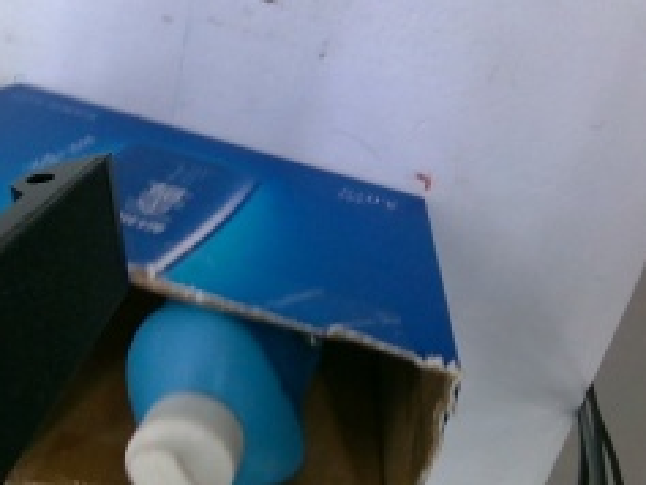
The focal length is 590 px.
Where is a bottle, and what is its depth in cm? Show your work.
Location: (222, 369)
Opposite edges: (132, 396), (301, 396)
Size in pixels = 301 - 132 = 169 px
Physical size ≈ 5.8 cm
Distance from the camera = focal length · physical size / size in pixels = 590 · 5.8 / 169 = 20.2 cm
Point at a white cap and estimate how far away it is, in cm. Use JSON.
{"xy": [186, 445], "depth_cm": 17.5}
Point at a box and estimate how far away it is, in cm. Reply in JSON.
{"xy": [271, 238], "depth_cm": 24.2}
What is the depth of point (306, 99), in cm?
33.3
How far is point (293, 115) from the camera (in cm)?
33.5
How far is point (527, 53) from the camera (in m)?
0.322
